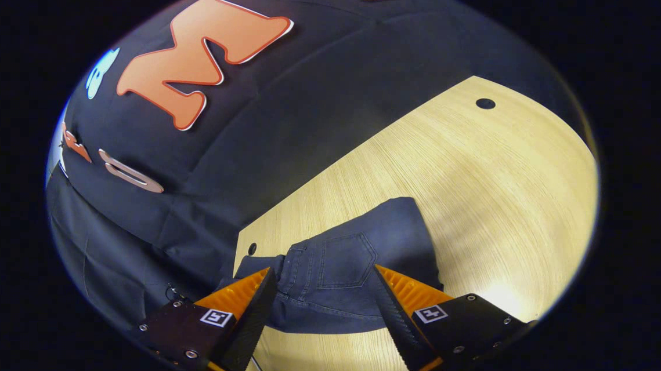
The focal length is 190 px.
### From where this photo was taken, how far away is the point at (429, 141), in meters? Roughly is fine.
0.37 m

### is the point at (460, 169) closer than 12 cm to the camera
No

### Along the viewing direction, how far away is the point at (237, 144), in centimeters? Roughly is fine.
40 cm

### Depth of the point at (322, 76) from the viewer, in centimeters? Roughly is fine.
33 cm

